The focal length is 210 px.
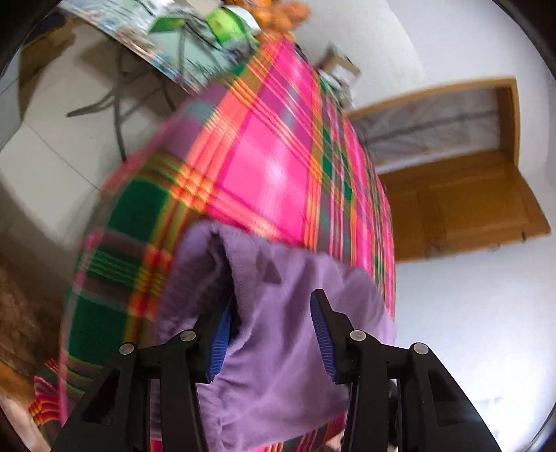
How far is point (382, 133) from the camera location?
5.139ft

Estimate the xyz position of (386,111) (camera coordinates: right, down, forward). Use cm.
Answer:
(90.2, -104.2, 136.0)

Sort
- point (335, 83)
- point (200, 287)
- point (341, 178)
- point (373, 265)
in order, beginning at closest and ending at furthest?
1. point (200, 287)
2. point (341, 178)
3. point (373, 265)
4. point (335, 83)

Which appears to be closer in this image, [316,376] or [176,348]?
[176,348]

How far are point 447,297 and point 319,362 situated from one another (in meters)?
1.542

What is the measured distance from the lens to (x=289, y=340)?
0.493 feet

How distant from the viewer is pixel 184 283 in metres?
0.119

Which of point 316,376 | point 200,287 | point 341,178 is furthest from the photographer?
point 341,178

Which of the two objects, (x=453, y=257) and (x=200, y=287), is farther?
(x=453, y=257)

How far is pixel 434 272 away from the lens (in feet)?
4.217

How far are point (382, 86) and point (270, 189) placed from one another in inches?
55.85

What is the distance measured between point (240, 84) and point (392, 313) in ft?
2.318

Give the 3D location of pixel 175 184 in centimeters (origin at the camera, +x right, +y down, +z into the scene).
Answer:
(-6.7, -3.6, 12.7)

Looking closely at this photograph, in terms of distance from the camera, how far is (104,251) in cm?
8.9

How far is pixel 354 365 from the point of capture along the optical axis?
66 mm

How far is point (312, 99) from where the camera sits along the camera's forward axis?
350 millimetres

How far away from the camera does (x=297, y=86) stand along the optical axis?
309 millimetres

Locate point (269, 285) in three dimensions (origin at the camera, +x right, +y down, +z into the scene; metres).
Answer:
(-0.005, 0.031, 0.144)

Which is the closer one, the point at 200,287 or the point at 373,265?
the point at 200,287

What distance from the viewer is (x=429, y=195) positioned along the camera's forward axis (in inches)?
55.09

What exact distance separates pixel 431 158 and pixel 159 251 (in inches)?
89.92

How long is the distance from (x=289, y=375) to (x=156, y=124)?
1.024m

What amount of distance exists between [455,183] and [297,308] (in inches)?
75.15
